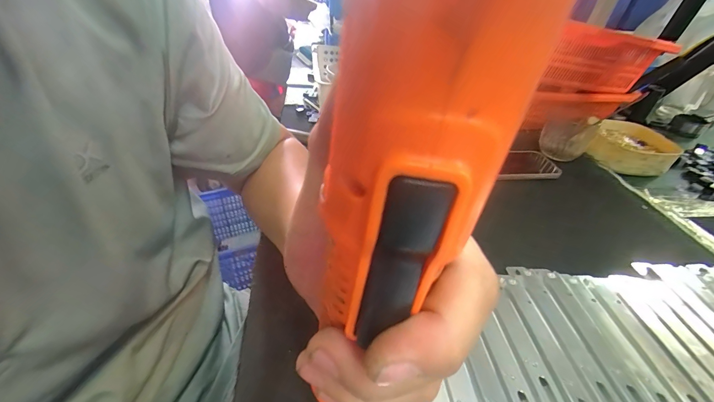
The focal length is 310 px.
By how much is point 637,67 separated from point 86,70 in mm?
853

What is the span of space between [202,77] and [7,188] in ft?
0.41

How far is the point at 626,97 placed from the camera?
2.162 feet

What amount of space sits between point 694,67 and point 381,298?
0.96 meters

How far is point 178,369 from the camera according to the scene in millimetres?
285

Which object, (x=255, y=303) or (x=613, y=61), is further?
(x=613, y=61)

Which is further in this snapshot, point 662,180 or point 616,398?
point 662,180

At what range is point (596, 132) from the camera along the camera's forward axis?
0.58 meters

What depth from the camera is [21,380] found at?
0.17 m

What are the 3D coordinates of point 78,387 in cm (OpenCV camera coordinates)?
(-18.2, 12.2, 20.5)

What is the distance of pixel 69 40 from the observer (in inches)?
6.18

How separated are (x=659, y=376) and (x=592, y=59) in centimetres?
53.5

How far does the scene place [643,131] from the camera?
642mm

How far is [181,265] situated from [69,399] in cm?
11.4

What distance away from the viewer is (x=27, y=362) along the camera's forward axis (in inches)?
6.73

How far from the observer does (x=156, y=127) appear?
0.698 feet

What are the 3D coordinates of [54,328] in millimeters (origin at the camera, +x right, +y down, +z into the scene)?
(-171, 72, 177)

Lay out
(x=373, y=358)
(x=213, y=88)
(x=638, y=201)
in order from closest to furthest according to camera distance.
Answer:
(x=373, y=358), (x=213, y=88), (x=638, y=201)

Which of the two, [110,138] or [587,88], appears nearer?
[110,138]

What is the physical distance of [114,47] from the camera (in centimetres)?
17.7

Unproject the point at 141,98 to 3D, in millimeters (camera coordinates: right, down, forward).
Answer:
(-136, -64, 198)

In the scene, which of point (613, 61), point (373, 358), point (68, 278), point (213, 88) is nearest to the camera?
point (373, 358)

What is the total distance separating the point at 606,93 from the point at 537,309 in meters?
0.56
